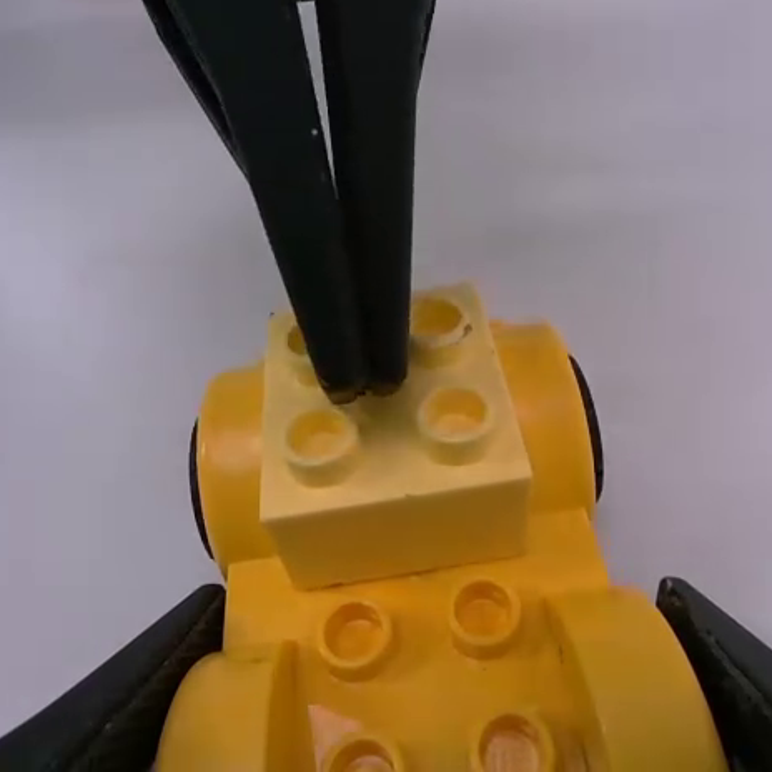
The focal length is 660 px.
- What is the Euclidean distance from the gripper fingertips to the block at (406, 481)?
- Approximately 29 mm.
